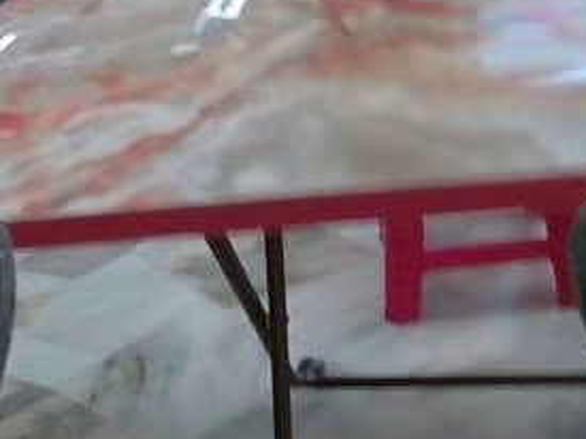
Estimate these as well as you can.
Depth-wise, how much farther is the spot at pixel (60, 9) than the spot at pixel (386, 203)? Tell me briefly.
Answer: Roughly 42.4cm.
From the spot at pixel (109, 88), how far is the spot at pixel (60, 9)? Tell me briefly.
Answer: About 27.7cm.
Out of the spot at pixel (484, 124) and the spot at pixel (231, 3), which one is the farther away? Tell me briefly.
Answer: It's the spot at pixel (231, 3).
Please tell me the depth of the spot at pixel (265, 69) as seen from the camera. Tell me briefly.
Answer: Somewhere near 51.6cm.
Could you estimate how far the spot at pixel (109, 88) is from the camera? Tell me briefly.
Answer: 54.7cm from the camera.
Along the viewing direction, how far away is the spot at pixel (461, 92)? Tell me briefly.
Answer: 43.1cm or so.
